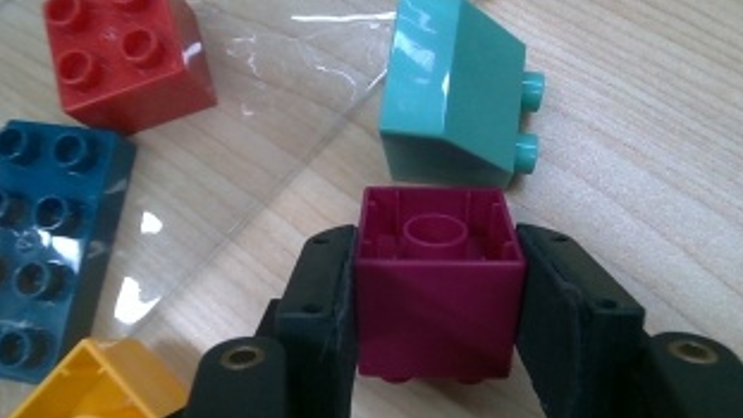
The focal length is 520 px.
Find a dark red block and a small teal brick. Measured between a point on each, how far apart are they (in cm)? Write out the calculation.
Dark red block: pixel (132, 77), depth ≈ 12.3 cm
Small teal brick: pixel (459, 84), depth ≈ 10.5 cm
Difference across the image ≈ 7.6 cm
Depth difference = 12.3 - 10.5 = 1.8 cm
Total distance = sqrt(difference across the image^2 + depth difference^2) = sqrt(7.6^2 + 1.8^2) = 7.8 cm
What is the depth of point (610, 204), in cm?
12.5
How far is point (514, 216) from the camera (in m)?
0.127
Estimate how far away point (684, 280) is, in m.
0.120
